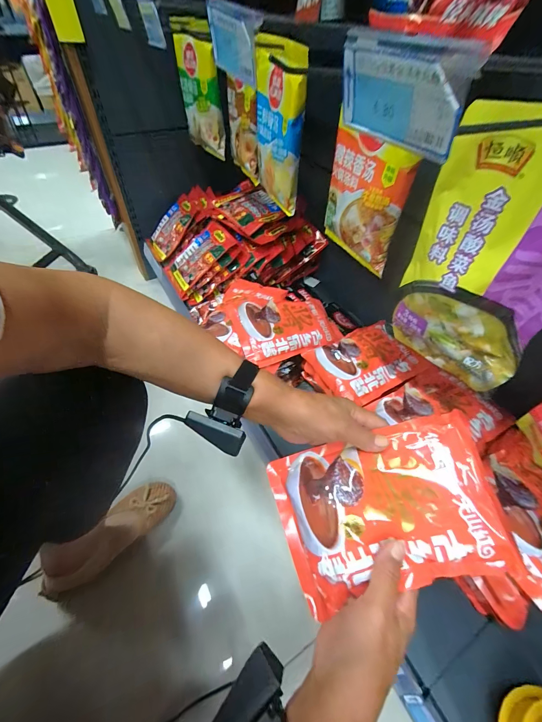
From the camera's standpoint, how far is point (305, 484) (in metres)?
0.357

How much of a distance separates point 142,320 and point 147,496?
0.467 meters

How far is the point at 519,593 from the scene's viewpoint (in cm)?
36.4

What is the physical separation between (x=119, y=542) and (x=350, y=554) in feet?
1.477

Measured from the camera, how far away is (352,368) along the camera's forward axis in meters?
0.572

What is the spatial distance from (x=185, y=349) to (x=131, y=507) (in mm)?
452

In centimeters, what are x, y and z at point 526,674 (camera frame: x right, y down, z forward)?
(32.1, 39.4, 37.2)

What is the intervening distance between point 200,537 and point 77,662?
250 millimetres

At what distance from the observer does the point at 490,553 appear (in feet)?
0.914

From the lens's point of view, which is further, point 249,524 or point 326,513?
point 249,524

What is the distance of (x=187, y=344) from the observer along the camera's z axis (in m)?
0.318

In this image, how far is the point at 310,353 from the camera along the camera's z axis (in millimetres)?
610

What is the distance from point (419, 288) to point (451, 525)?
0.298 m

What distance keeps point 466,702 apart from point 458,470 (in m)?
0.301

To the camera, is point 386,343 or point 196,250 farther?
point 196,250

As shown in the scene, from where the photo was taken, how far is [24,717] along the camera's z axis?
433 millimetres

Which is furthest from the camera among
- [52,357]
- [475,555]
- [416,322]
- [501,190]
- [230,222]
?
[230,222]

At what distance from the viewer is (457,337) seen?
40.3 cm

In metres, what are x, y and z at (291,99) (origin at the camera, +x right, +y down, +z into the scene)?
(0.032, -0.418, 0.473)

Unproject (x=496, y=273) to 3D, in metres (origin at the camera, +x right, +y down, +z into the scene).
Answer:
(0.258, -0.100, 0.339)

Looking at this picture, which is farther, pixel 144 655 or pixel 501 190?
pixel 144 655

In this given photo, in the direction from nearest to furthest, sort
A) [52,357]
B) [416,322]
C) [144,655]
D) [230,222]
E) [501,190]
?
[52,357]
[501,190]
[416,322]
[144,655]
[230,222]

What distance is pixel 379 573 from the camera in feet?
0.905
